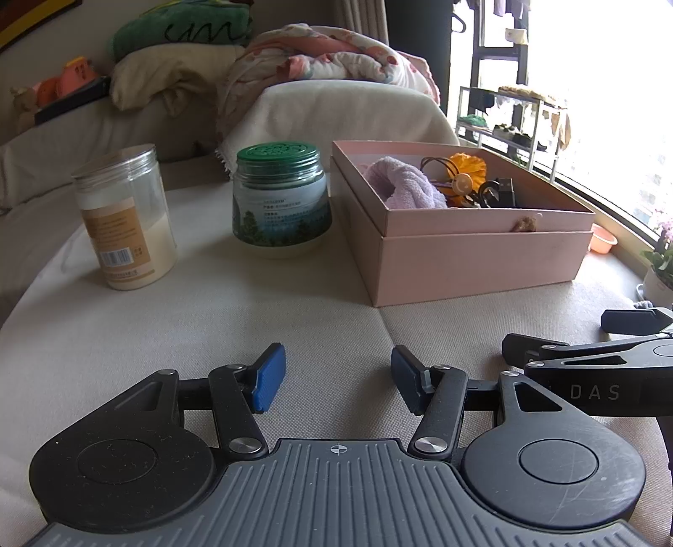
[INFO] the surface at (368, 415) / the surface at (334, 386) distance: 2.4 cm
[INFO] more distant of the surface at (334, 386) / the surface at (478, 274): The surface at (478, 274)
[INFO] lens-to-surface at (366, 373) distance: 16.4 cm
